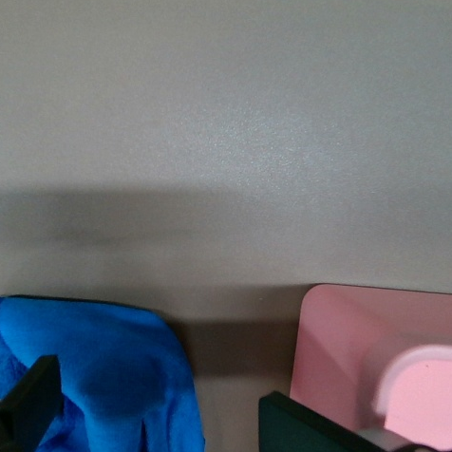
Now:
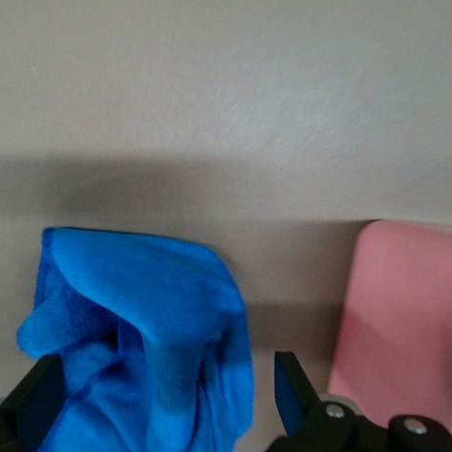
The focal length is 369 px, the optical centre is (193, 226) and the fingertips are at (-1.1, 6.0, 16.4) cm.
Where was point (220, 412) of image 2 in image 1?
out of view
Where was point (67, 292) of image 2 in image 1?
[14, 362]
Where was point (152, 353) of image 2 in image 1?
[90, 426]
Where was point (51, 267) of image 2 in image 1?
out of view
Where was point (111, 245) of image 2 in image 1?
[56, 315]
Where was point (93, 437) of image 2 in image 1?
out of view
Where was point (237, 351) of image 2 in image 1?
[185, 419]
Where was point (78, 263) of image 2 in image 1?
[22, 336]
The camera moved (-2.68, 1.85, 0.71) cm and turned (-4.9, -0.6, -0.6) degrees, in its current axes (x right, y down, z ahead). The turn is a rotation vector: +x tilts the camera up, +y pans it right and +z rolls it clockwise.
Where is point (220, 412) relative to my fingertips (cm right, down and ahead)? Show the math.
Same point in image 1: out of view, so can't triangulate
Depth: about 17.3 cm
Right of the camera = (x - centre x) * depth / focal length = (220 - 193) * 17.3 / 369 = 1.3 cm
Down from the camera = (y - centre y) * depth / focal length = (412 - 226) * 17.3 / 369 = 8.7 cm
From the fingertips = (right, down, depth) - fingertips = (1.3, 8.7, 17.3) - (-1.1, 6.0, 16.4) = (2.4, 2.7, 0.9) cm
Would closing now pinch that exact spot? no
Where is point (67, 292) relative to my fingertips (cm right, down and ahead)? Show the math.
Same point in image 1: (14, 362)
Lens distortion: small
With the camera's turn undone = (14, 362) rotated by (4.9, 0.6, 0.6) degrees = (22, 325)
Shift in x = 22 - 67 = -45 px
Pixels from centre = 22 - 193 = -171 px
Depth = (focal length * move right - pixels from centre * move ahead) / shift = (369 * (-2.68) - (-171) * 0.71) / (-45) = (-988.92 - (-121.41)) / (-45) = -867.51 / (-45) = 19.3 cm
Right of the camera = (x - centre x) * depth / focal length = (67 - 193) * 19.3 / 369 = -6.6 cm
Down from the camera = (y - centre y) * depth / focal length = (292 - 226) * 19.3 / 369 = 3.5 cm
From the fingertips = (right, down, depth) - fingertips = (-6.6, 3.5, 19.3) - (-1.1, 6.0, 16.4) = (-5.5, -2.5, 2.9) cm
Would closing now pinch that exact spot? no
